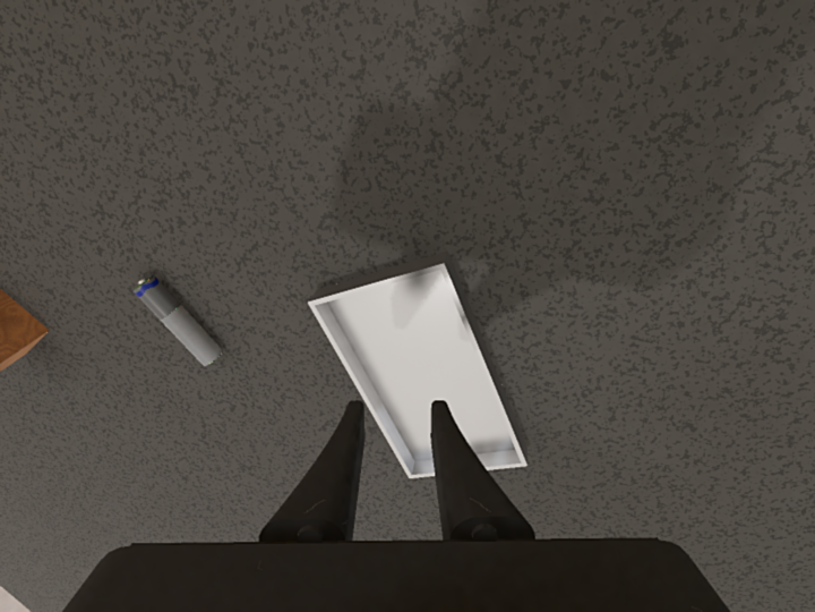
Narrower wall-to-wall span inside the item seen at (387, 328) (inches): 2
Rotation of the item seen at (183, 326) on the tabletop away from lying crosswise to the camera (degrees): 57
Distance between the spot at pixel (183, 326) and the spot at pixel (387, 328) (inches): 4
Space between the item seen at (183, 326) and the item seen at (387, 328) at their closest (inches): 2
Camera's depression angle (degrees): 56
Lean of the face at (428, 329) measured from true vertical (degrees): 90
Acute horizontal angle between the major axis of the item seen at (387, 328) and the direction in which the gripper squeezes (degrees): 66
